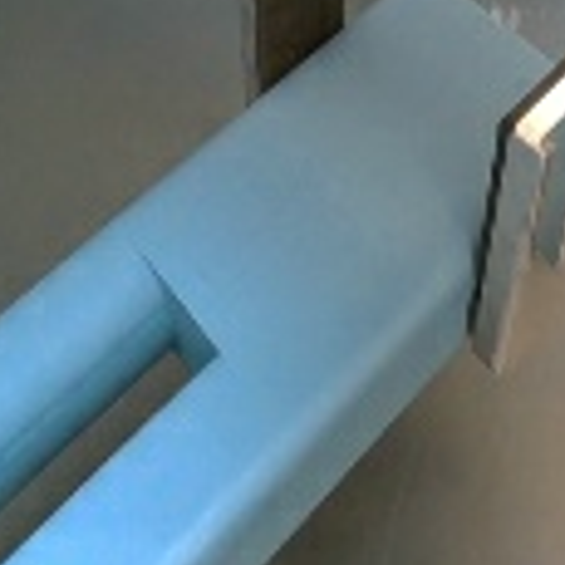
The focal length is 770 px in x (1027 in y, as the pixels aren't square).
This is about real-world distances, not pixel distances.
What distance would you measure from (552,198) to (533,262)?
1.2cm

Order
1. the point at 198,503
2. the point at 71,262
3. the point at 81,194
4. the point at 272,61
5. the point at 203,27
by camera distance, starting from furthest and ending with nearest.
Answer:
the point at 203,27 > the point at 81,194 > the point at 272,61 > the point at 71,262 > the point at 198,503

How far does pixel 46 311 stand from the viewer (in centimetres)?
14.1

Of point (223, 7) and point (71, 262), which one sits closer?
point (71, 262)

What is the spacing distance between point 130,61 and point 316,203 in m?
0.12

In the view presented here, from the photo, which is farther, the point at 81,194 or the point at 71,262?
the point at 81,194

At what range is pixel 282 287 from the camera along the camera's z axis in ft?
0.45

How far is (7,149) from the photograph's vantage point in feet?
0.77

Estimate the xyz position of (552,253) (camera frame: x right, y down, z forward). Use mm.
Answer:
(44, -4, 123)

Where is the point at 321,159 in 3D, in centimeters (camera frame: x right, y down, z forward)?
(0.8, -1.8, 15.1)

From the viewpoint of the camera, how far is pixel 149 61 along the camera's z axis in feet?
0.82

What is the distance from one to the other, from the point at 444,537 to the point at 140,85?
5.59 inches

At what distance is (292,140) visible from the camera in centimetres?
15.4

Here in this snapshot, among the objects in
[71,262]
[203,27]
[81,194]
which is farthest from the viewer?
[203,27]

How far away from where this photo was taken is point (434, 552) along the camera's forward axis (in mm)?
162

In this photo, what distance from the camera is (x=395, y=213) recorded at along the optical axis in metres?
0.14

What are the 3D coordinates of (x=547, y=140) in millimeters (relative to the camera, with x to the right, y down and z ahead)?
(40, -16, 114)

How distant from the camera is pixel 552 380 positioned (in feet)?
0.59

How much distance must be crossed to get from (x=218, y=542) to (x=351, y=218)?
52 mm

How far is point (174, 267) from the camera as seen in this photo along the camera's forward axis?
14.2cm

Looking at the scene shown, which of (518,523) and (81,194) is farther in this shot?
(81,194)

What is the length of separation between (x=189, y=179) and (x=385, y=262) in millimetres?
41

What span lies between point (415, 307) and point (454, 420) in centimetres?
5.1
